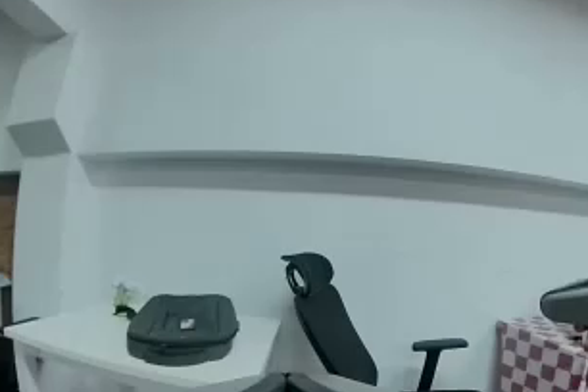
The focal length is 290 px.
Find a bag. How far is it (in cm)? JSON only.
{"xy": [175, 329], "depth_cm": 82.6}
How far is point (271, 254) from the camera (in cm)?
137.9
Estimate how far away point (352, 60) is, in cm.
123.4
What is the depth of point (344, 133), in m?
1.222
